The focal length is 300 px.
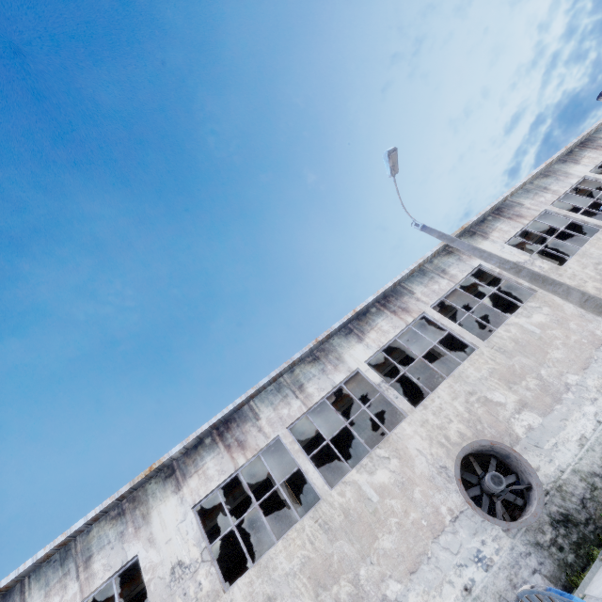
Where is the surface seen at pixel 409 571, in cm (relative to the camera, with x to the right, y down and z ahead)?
(299, 744, 828)

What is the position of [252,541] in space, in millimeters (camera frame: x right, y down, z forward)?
(-3764, 18676, 23391)

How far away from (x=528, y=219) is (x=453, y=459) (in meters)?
13.4

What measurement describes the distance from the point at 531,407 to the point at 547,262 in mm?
7486

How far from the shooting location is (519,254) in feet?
48.0

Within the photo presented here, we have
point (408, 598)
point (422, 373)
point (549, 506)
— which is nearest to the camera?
point (408, 598)

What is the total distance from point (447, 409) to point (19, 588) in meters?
15.5

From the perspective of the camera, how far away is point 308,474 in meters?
10.3

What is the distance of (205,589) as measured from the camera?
8.90 meters

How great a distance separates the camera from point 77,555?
1012cm

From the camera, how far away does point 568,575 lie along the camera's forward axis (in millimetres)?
7434

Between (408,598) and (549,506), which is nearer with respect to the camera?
(408,598)

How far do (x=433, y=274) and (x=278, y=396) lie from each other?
9469mm

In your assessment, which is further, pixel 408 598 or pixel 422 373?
pixel 422 373

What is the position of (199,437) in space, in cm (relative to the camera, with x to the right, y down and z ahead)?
(-394, 533, 1172)

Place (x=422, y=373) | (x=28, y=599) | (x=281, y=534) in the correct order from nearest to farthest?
(x=28, y=599) → (x=281, y=534) → (x=422, y=373)

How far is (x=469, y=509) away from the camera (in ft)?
29.1

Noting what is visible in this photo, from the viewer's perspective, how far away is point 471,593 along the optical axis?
25.6 ft

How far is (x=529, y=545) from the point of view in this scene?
26.7 feet

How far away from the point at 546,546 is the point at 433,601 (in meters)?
3.38

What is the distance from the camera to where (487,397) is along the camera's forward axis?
35.3 ft

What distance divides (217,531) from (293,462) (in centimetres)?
600
